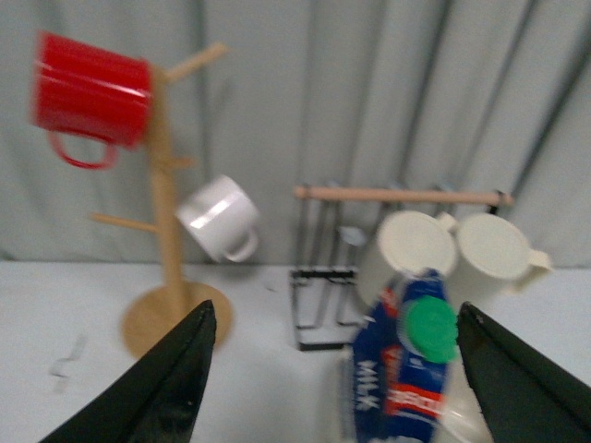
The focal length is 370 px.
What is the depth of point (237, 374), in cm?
39.3
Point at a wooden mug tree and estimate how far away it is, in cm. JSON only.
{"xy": [165, 212], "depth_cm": 34.3}
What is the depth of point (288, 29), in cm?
34.2
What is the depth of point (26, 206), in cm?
43.6
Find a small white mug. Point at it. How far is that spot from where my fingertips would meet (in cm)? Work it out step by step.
Where the fingertips would meet: pixel (327, 305), depth ≈ 10.2 cm
Small white mug: pixel (220, 216), depth ≈ 36.4 cm
Ahead = object depth - fingertip depth = 36.4 - 10.2 = 26.2 cm
Right of the fingertips ≈ -8.3 cm
Down from the fingertips ≈ -3.2 cm
Straight-line distance = √(ahead² + right² + down²) = √(26.2² + (-8.3)² + (-3.2)²) = 27.7 cm
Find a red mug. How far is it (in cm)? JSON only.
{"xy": [91, 88], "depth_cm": 24.7}
